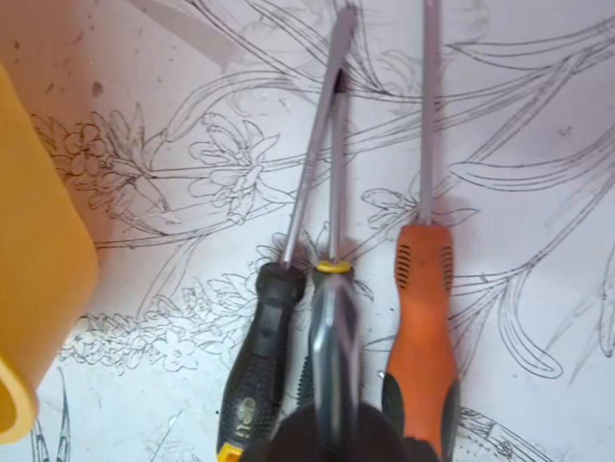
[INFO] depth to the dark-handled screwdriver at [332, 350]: 7.5 centimeters
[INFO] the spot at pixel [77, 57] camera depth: 21.5 centimeters
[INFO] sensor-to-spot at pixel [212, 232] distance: 21.6 centimeters
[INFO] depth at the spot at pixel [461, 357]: 20.2 centimeters
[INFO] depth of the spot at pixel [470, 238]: 19.1 centimeters
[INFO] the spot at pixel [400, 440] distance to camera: 8.4 centimeters
